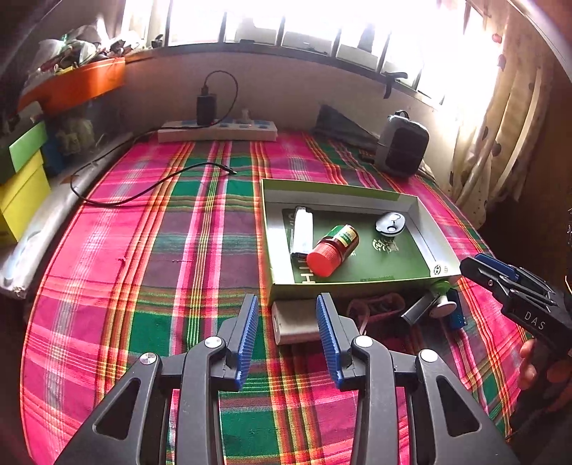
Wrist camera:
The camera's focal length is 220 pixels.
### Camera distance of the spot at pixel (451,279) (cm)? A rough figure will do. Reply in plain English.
About 20 centimeters from the camera.

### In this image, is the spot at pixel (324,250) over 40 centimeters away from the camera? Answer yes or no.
no

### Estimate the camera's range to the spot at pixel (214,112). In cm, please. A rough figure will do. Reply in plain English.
About 39 centimeters from the camera.

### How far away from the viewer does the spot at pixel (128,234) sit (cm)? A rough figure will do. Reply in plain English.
Roughly 20 centimeters from the viewpoint.

